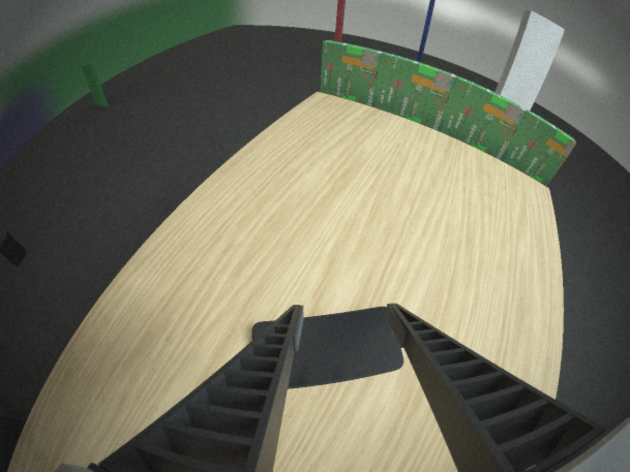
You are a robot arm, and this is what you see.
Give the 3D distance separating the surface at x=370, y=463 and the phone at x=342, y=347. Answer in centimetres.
~12.1 cm
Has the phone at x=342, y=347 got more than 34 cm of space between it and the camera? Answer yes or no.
no
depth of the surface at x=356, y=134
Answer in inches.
Roughly 17.6 in.
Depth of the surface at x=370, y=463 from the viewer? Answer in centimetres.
It's about 17.5 cm away.
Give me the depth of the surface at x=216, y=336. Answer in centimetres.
24.4 cm from the camera.
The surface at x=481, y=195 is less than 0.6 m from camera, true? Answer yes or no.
yes
